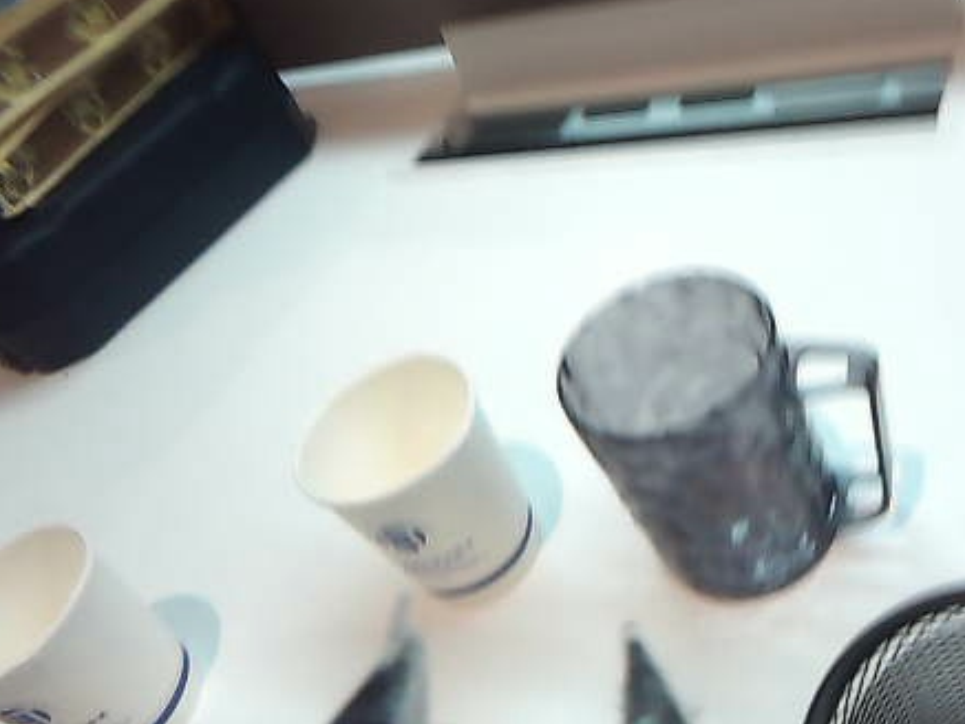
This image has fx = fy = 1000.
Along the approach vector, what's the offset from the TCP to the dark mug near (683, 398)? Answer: 24.7 cm
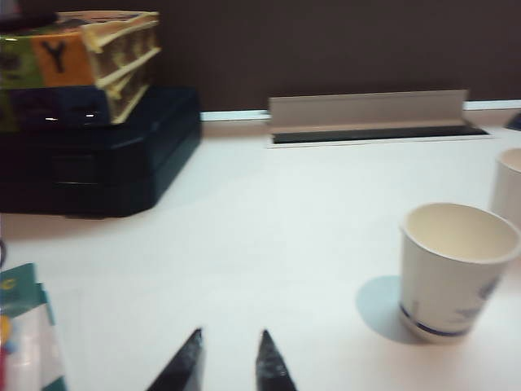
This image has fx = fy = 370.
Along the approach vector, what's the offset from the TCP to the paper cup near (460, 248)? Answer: 16.8 cm
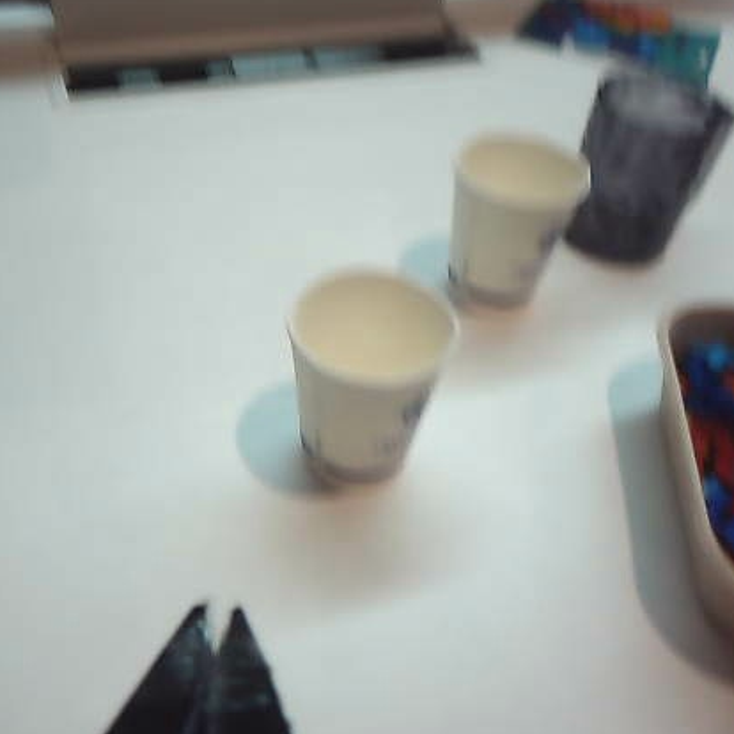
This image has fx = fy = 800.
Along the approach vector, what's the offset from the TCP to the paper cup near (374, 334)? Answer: 27.5 cm
